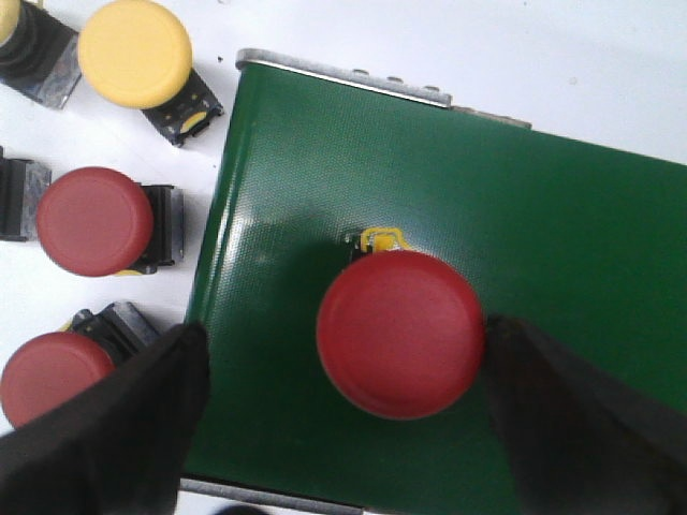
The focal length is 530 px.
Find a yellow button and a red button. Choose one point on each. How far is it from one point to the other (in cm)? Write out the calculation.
Yellow button: pixel (134, 52), depth ~ 18.3 cm
Red button: pixel (399, 334), depth ~ 11.6 cm
Difference across the image ~ 12.0 cm
Depth difference = 18.3 - 11.6 = 6.7 cm
Total distance = sqrt(difference across the image**2 + depth difference**2) = sqrt(12.0**2 + 6.7**2) = 13.7 cm
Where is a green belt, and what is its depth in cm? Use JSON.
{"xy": [515, 215], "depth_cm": 19.9}
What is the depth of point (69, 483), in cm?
6.7
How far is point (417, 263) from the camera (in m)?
0.117
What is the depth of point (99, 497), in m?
0.074
